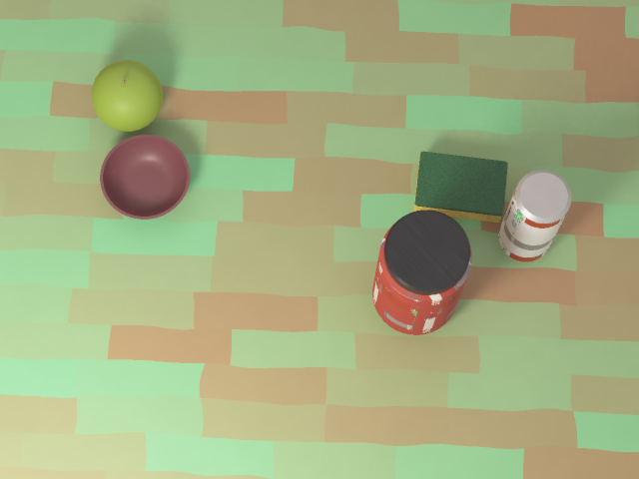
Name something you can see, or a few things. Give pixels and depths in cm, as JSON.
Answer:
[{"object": "bowl", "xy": [145, 177], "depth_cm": 166.4}, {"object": "jar", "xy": [421, 271], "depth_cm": 148.4}]

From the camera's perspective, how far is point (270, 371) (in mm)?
1610

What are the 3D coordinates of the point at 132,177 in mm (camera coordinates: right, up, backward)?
(-190, 63, -1664)

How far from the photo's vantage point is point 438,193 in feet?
5.38

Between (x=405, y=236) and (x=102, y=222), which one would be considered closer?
(x=405, y=236)

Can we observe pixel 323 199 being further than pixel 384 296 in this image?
Yes

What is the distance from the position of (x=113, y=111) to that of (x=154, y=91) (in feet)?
0.15

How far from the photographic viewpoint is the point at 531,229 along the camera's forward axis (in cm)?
154.6

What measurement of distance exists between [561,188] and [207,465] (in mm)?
431

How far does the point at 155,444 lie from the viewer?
1586mm

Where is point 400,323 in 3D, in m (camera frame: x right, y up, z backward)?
(0.079, -0.082, -1.590)

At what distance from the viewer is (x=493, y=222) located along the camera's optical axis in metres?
1.66

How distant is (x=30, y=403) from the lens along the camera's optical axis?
5.235 ft

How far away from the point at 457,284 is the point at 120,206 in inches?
14.34

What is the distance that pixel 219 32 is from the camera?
171.9cm

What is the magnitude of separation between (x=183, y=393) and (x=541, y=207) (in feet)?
1.29

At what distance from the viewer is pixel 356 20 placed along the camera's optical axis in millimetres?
1726
